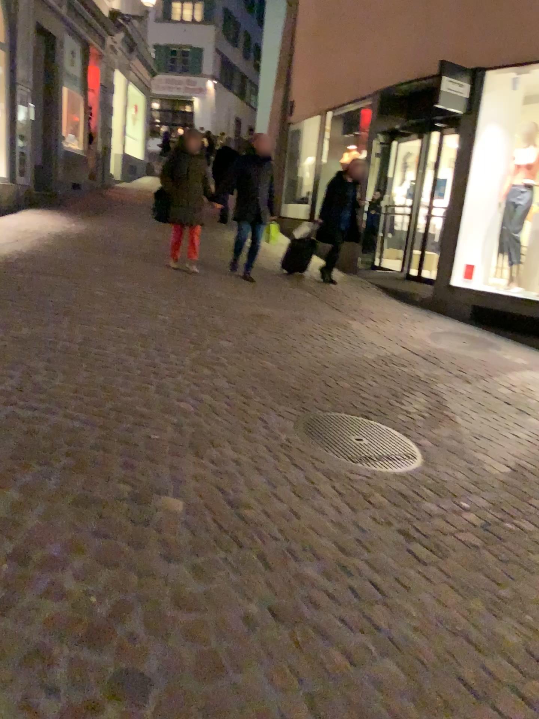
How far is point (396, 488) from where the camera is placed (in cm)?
278

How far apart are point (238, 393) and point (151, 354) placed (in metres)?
0.72

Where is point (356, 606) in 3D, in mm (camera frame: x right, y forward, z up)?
(284, 1914, -822)

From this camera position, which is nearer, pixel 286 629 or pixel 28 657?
pixel 28 657

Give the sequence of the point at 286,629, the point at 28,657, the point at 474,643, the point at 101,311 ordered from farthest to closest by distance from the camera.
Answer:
the point at 101,311
the point at 474,643
the point at 286,629
the point at 28,657

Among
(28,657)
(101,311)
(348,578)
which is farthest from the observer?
(101,311)

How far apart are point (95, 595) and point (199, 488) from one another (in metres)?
0.73

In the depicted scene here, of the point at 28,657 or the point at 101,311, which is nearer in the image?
the point at 28,657

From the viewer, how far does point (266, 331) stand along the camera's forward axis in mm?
4988

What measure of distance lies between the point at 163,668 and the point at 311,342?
361 centimetres

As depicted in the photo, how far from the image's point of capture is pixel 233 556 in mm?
2012

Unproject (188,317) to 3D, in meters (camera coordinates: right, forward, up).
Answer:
(-0.67, 4.91, 0.28)

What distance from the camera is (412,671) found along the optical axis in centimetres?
170

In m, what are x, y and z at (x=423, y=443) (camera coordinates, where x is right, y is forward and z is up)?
(0.89, 3.41, -0.53)

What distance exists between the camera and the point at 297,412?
3.44 metres

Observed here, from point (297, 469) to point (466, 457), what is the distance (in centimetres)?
115

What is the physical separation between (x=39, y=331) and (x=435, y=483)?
261cm

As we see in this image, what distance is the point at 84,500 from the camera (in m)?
2.14

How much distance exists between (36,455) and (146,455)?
443 millimetres

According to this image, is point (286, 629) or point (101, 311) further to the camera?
point (101, 311)

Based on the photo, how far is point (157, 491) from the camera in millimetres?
2297

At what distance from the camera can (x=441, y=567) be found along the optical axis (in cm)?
225

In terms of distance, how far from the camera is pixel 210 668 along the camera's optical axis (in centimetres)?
155
